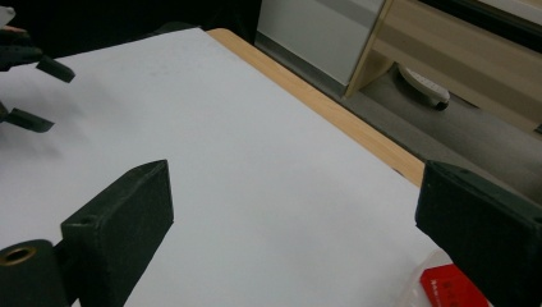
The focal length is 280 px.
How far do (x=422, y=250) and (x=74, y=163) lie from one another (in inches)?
18.29

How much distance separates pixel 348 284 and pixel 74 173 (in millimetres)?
358

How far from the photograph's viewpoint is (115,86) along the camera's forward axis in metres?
0.469

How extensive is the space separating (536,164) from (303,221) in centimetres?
182.7

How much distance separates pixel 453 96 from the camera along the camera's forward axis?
6.072ft

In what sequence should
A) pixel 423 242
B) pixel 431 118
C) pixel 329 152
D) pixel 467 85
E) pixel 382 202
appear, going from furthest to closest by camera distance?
pixel 431 118
pixel 467 85
pixel 329 152
pixel 382 202
pixel 423 242

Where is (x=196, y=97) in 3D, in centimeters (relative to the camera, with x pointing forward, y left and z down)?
(48.3, 12.9, -9.6)

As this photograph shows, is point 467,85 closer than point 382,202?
No

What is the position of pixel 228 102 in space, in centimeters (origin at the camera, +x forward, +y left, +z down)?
(48.8, 7.4, -8.8)

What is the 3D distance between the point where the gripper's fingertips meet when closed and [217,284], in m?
0.229

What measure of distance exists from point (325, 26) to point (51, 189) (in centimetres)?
148.8

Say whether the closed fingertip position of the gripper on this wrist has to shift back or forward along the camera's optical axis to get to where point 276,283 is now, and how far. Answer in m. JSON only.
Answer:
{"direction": "forward", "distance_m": 0.188}

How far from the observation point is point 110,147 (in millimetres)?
382

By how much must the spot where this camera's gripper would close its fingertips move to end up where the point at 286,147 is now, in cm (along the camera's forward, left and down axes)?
(32.7, -1.7, -1.5)

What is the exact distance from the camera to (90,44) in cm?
124.3

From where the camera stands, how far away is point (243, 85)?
531 millimetres

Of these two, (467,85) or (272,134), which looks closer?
(272,134)

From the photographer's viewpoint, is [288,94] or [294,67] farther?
[294,67]

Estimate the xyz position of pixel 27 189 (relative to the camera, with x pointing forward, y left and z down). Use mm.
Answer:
(321, 283, 43)

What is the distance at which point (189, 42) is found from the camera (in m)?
0.600

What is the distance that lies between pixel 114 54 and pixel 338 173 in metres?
0.470

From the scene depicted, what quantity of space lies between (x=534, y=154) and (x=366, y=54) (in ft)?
3.735

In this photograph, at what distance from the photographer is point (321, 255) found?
33.1cm

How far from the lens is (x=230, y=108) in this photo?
1.578ft

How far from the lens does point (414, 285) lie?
0.320 metres

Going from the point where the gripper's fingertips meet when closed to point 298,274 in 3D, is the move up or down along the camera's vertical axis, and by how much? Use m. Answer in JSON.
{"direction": "down", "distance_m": 0.129}

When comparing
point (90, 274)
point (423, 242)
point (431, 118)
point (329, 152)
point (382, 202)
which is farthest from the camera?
point (431, 118)
